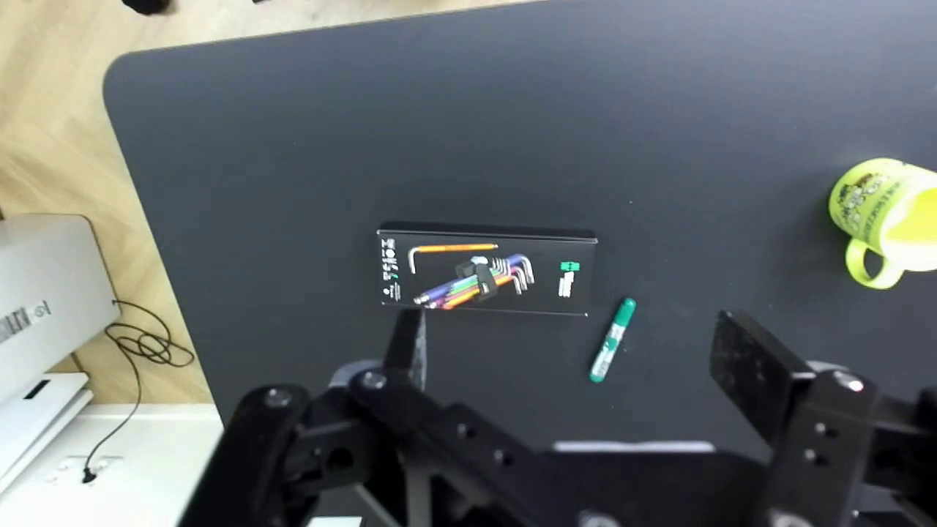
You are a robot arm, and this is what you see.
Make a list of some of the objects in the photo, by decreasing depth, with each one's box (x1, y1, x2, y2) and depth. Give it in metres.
black cable: [82, 299, 195, 483]; 1.693 m
green marker: [589, 298, 637, 384]; 0.669 m
yellow mug: [829, 158, 937, 289]; 0.486 m

